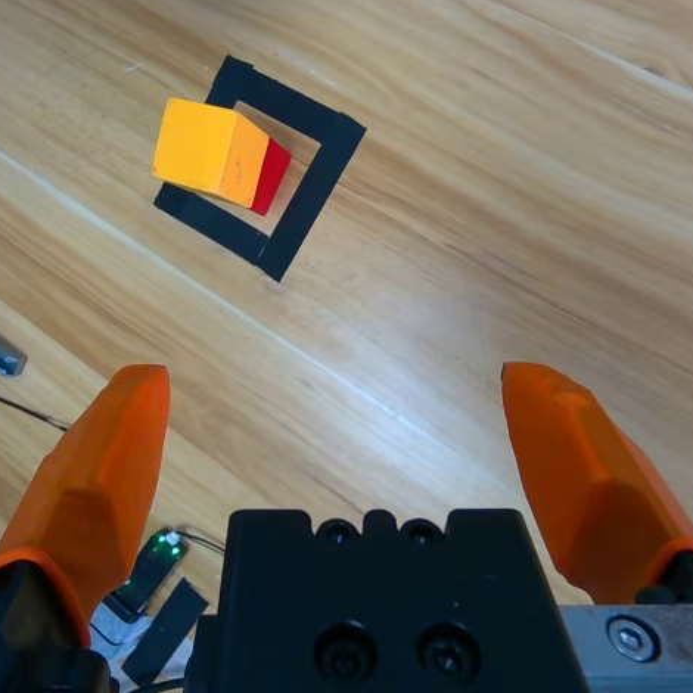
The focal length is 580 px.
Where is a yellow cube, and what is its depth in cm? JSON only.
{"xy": [211, 148], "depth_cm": 27.0}
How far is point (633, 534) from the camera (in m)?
0.098
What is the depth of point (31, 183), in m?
0.401
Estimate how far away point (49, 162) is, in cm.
39.6
